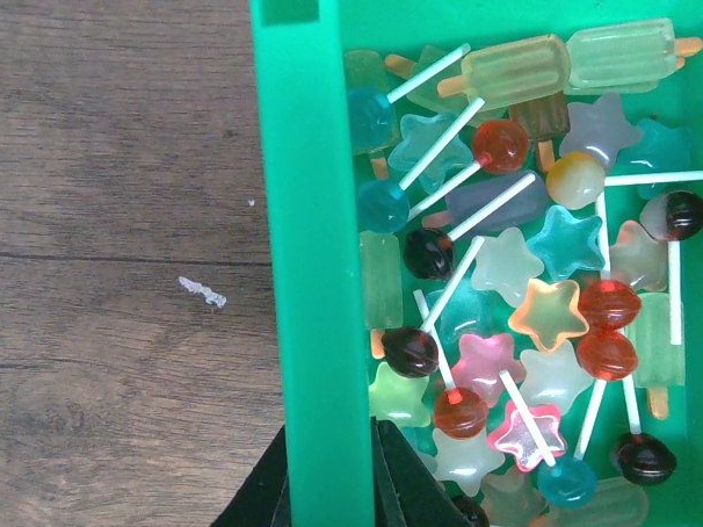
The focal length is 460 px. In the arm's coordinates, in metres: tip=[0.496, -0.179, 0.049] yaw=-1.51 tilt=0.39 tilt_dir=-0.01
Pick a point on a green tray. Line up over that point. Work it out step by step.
Green tray: pixel (302, 35)
Spot straight below the gripper: (339, 448)
Error right in the image ≈ -0.005 m
Error up in the image ≈ 0.066 m
Image right, in the arm's axes = (cos(yaw), sin(yaw)) = (cos(-1.51), sin(-1.51)) = (0.061, -0.998)
Image up, in the arm's axes = (-sin(yaw), cos(yaw)) = (0.998, 0.061)
Move = error right · image right + error up · image up = -0.005 · (0.061, -0.998) + 0.066 · (0.998, 0.061) = (0.066, 0.009) m
Target = tip + move = (0.496, -0.179) + (0.066, 0.009) = (0.562, -0.170) m
Distance to move = √(0.066² + 0.009²) = 0.067 m
Lined up to begin with (within 0.02 m)? 0.067 ≥ 0.02, so no
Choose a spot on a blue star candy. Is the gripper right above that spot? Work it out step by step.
Blue star candy: pixel (565, 243)
Spot straight below the gripper: (339, 448)
Error right in the image ≈ 0.063 m
Error up in the image ≈ 0.043 m
Image right, in the arm's axes = (cos(yaw), sin(yaw)) = (cos(-1.51), sin(-1.51)) = (0.061, -0.998)
Image up, in the arm's axes = (-sin(yaw), cos(yaw)) = (0.998, 0.061)
Move = error right · image right + error up · image up = 0.063 · (0.061, -0.998) + 0.043 · (0.998, 0.061) = (0.047, -0.060) m
Target = tip + move = (0.496, -0.179) + (0.047, -0.060) = (0.543, -0.239) m
Distance to move = √(0.047² + (-0.060)²) = 0.076 m
Lined up (within 0.02 m)? 0.076 ≥ 0.02, so no
